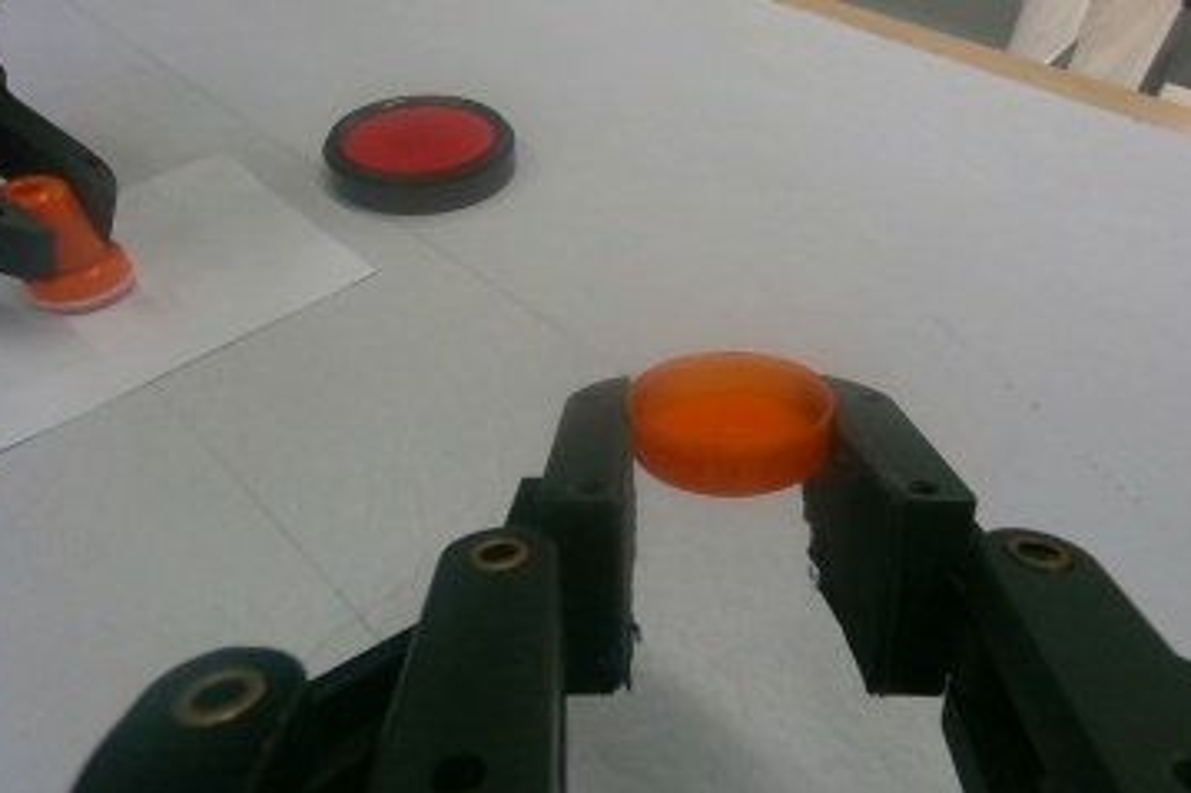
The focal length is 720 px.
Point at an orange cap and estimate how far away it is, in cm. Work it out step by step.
Pixel: (91, 280)
Edge pixels: (53, 176), (87, 311)
Apparent size = sqrt((87 - 53)**2 + (311 - 176)**2) = 139 px
True size ~ 3.7 cm
Distance = focal length * true size / apparent size = 720 * 3.7 / 139 = 19.2 cm
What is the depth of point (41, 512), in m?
0.162
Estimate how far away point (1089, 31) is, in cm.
212.9
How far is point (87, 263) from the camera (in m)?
0.204
